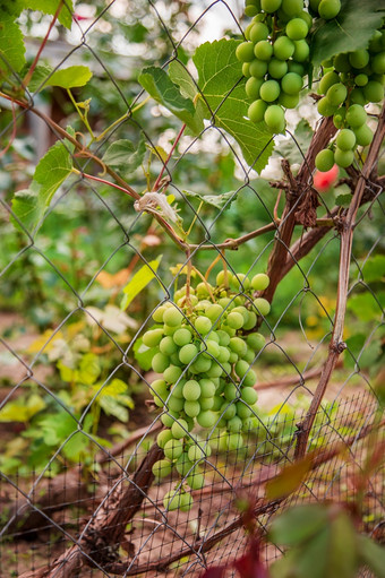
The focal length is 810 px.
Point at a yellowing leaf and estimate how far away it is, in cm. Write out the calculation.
Position in the image: (139, 282)
Endpoints: (120, 305), (161, 256)
Apparent size = √((161 - 120)² + (305 - 256)²) = 64 px
Physical size ≈ 4.9 cm
Distance from the camera = focal length · physical size / apparent size = 810 · 4.9 / 64 = 62.0 cm
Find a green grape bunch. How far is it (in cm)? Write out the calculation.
Position in the image: (204, 373)
Endpoints: (179, 509), (224, 272)
Apparent size = √((224 - 179)² + (509 - 272)²) = 241 px
Physical size ≈ 17.1 cm
Distance from the camera = focal length · physical size / apparent size = 810 · 17.1 / 241 = 57.5 cm
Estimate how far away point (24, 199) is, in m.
0.534
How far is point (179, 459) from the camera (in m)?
0.570
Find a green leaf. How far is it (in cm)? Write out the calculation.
Position in the image: (230, 100)
Endpoints: (205, 43), (261, 170)
Apparent size = √((261 - 205)² + (170 - 43)²) = 139 px
Physical size ≈ 9.6 cm
Distance from the camera = focal length · physical size / apparent size = 810 · 9.6 / 139 = 55.9 cm
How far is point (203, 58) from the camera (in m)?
0.551
